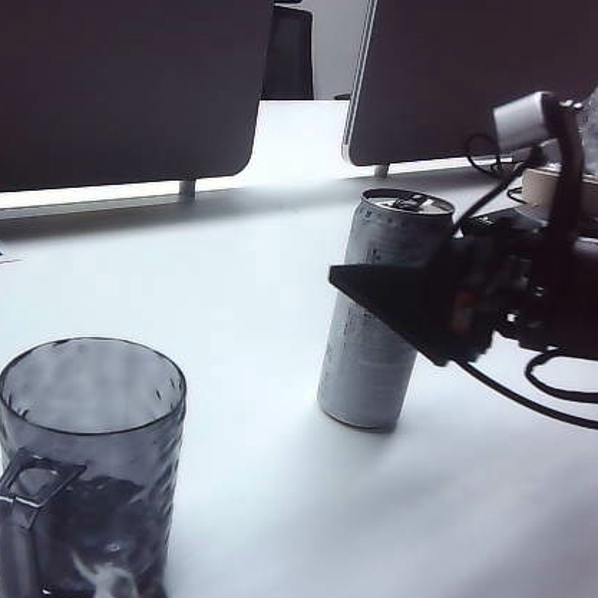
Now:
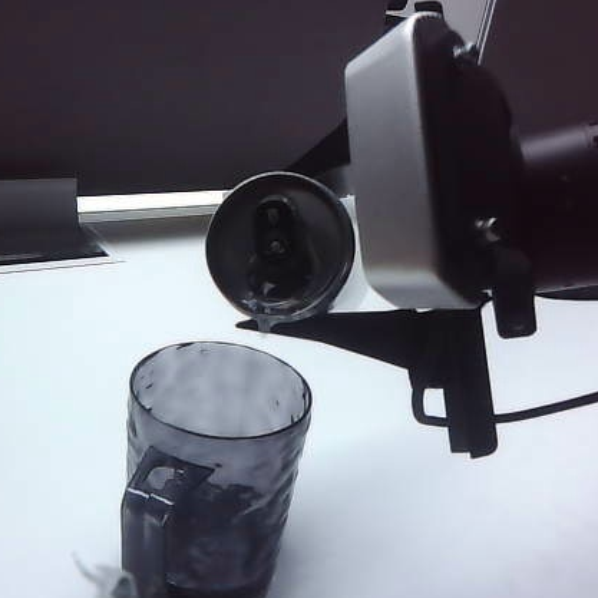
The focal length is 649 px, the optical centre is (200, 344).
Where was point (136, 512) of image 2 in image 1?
[2, 520]
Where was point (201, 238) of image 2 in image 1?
[100, 233]
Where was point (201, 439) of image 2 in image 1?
[73, 437]
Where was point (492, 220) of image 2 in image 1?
moved
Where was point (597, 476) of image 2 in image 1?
[475, 442]
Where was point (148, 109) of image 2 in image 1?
[36, 103]
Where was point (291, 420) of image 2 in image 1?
[172, 411]
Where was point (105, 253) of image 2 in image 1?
out of view
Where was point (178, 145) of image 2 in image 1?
[71, 139]
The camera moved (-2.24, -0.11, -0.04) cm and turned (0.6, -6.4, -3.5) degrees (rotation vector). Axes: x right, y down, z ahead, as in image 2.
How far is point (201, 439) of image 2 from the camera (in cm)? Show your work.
Same point in image 1: (73, 437)
Lens distortion: small
Corrected for the turn = (73, 437) rotated by (-0.6, 6.4, 3.5) degrees = (141, 437)
Disparity in x = 141 − 201 = -60 px
Pixels from centre = 141 − 200 = -59 px
Depth = (focal length × move right − pixels from centre × move ahead) ÷ disparity = (649 × (-2.24) − (-59) × (-0.04)) ÷ (-60) = (-1453.76 − 2.36) ÷ (-60) = -1456.12 ÷ (-60) = 24.3 cm
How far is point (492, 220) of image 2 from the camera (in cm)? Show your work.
Same point in image 1: it moved, so can't triangulate
Depth by eye ≈ 16.4 cm
